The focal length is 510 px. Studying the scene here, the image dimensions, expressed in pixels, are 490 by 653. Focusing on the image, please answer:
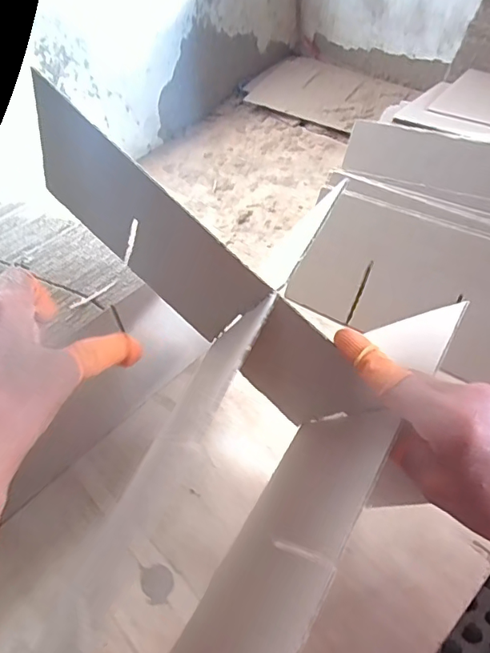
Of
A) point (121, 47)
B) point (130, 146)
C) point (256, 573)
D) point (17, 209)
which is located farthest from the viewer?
point (130, 146)

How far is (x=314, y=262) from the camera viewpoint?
579 mm

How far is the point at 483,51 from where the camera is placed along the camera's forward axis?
0.637 meters

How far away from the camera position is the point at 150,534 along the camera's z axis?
1.422 feet

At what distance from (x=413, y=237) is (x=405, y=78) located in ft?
1.651

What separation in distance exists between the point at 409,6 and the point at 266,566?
86.1 centimetres

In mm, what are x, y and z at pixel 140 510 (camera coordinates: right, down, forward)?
(-93, 164, 450)

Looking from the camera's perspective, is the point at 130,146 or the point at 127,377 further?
the point at 130,146

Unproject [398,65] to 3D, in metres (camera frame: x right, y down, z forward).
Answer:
(0.265, -0.452, 0.874)

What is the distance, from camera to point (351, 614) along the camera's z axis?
372 millimetres

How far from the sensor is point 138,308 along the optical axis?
46.6cm

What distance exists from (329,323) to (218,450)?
191 mm

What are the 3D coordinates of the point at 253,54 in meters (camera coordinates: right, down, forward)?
(0.015, -0.486, 0.900)

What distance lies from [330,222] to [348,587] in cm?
36.2

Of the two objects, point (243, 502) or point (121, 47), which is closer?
point (243, 502)

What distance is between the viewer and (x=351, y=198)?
552 millimetres

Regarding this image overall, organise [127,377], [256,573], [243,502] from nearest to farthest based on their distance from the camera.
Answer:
[256,573]
[243,502]
[127,377]

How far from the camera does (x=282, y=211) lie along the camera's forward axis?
0.712 metres

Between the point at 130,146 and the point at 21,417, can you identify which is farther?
the point at 130,146

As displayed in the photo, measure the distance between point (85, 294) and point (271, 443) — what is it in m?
0.219

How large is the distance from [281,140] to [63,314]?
539mm

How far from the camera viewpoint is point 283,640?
255 millimetres

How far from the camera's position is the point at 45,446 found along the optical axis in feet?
1.610
